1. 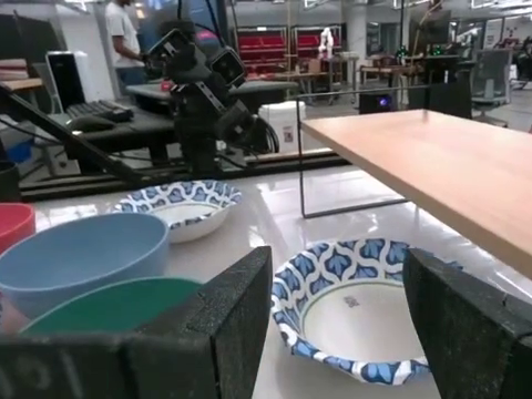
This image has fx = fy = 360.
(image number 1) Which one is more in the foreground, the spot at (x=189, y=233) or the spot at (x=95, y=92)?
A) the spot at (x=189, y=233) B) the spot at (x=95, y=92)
A
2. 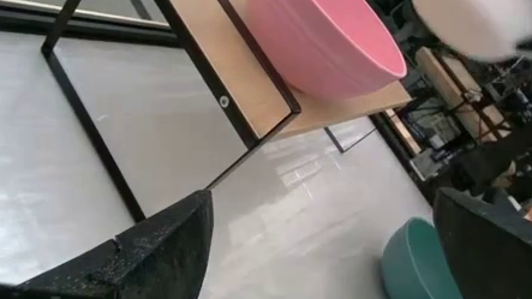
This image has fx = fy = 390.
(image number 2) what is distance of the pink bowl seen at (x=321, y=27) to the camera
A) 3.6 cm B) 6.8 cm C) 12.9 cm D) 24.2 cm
D
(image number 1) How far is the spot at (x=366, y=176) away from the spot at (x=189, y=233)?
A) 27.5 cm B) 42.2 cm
B
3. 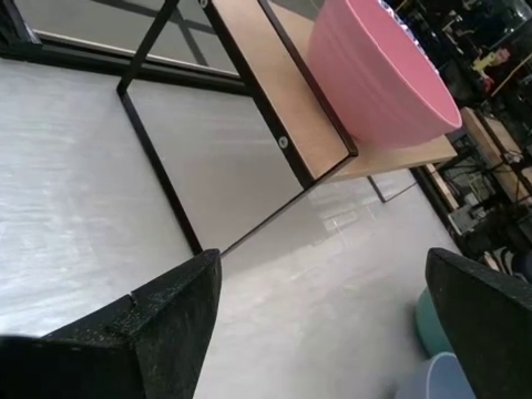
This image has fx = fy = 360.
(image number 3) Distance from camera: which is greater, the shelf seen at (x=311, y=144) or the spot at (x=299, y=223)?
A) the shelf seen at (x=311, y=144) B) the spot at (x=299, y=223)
B
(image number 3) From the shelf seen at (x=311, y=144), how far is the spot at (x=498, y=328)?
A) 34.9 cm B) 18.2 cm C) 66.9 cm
B
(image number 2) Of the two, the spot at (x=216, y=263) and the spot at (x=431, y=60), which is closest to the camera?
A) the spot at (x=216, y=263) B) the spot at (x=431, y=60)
A
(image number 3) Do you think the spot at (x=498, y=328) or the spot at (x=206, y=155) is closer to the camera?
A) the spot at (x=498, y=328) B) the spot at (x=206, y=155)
A
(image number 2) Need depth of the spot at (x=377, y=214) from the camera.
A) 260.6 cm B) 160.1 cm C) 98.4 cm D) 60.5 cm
D
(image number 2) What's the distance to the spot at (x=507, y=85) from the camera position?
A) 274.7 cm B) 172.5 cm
B
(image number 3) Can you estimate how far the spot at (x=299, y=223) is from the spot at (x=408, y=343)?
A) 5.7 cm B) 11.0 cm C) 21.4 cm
C
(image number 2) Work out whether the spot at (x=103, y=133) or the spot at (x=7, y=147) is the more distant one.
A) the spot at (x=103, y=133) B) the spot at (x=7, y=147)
A
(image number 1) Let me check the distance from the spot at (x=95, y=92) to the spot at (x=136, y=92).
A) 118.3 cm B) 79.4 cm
B
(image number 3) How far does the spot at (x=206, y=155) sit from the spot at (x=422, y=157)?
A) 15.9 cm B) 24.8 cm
B
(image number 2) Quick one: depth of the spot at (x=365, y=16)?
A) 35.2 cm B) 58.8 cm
A
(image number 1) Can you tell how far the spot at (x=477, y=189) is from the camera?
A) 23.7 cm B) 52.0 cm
A
